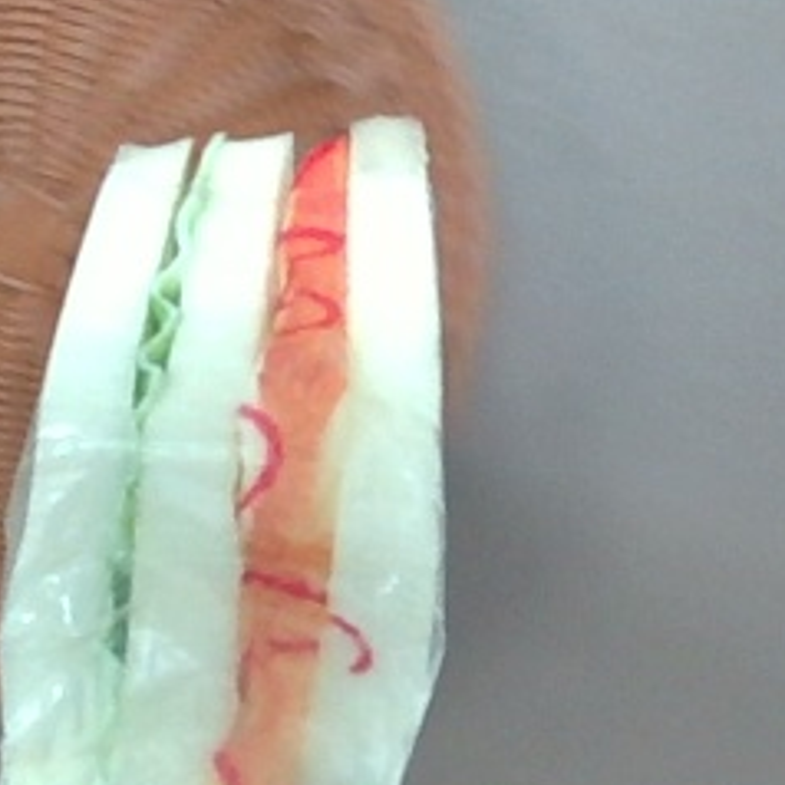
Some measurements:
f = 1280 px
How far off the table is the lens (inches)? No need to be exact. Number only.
17
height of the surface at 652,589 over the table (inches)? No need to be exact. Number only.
0
